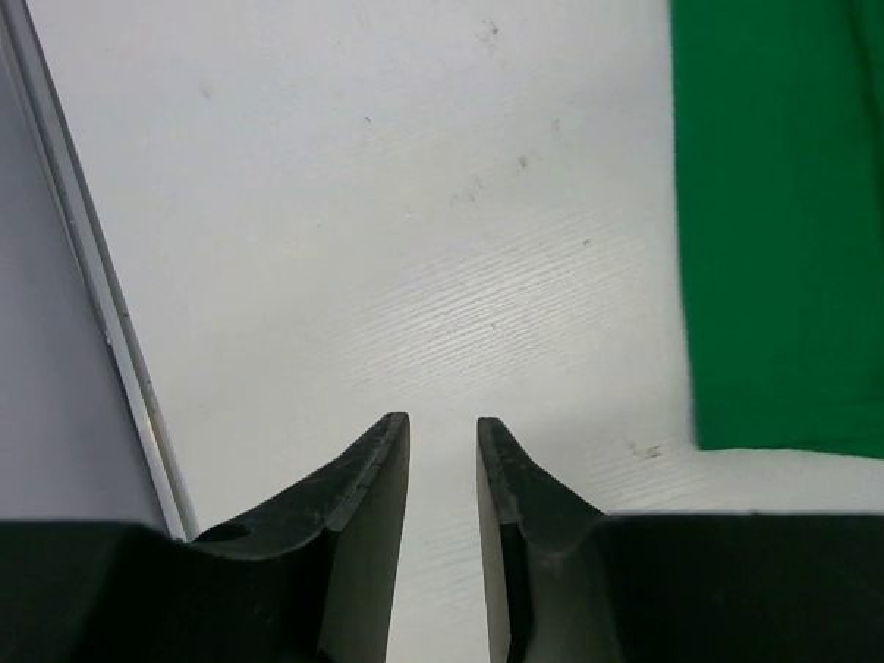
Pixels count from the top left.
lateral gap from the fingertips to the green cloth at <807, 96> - Right by 20.3 cm.
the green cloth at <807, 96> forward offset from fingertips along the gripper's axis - 24.6 cm.
